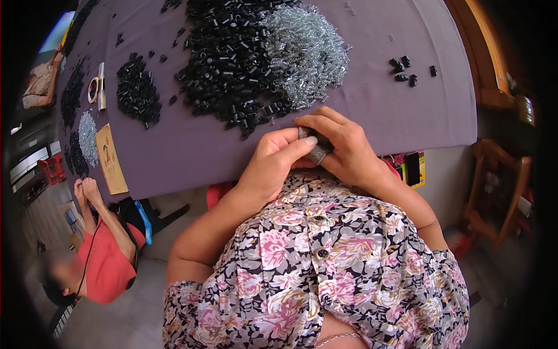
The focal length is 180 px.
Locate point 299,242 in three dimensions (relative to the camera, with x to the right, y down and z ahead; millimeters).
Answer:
(23, 60, 177)

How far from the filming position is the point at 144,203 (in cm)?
70.8

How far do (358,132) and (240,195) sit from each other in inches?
6.47

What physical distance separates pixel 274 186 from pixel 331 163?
78mm

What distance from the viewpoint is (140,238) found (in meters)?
0.617

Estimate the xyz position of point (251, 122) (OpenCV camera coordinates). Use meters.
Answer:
(-0.038, -0.093, 0.256)

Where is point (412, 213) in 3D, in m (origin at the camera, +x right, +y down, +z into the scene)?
(0.224, 0.047, 0.228)

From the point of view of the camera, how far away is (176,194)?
3.550 feet

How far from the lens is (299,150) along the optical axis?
20.4 centimetres

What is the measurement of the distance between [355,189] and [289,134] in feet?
0.457

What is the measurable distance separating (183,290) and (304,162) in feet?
0.854

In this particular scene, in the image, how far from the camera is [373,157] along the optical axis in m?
0.211

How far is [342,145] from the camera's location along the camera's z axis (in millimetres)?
193

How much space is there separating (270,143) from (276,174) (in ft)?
0.137

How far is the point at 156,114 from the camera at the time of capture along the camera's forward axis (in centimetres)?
27.0

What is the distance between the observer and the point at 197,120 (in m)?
0.280

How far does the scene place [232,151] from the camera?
295 mm
